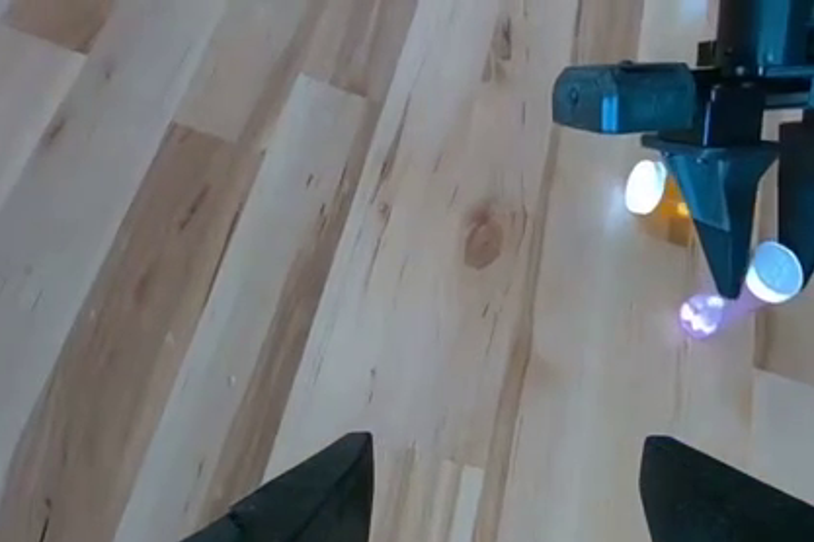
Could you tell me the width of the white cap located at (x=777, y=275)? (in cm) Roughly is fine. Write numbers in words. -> Two centimetres.
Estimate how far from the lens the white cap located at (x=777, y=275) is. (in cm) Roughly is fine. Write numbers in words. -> Twenty-seven centimetres.
